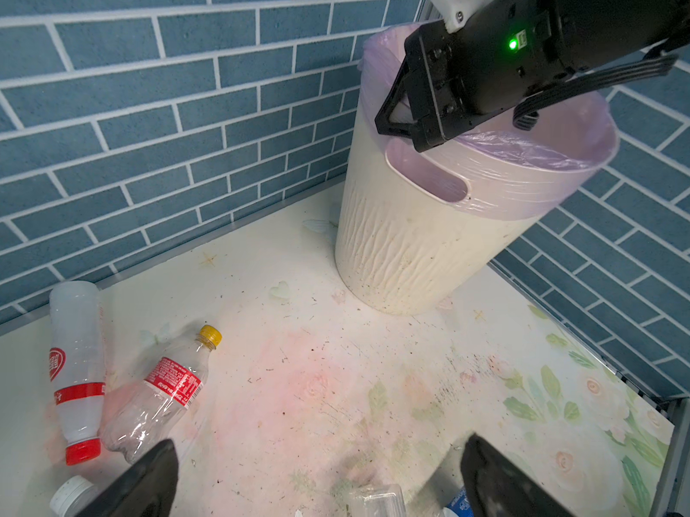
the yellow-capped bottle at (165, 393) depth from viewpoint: 30.2 centimetres
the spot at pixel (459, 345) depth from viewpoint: 49.9 centimetres
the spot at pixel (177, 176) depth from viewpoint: 41.7 centimetres
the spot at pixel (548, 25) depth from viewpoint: 15.0 centimetres
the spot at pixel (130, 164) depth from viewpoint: 36.0 centimetres
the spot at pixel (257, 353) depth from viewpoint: 40.8 centimetres
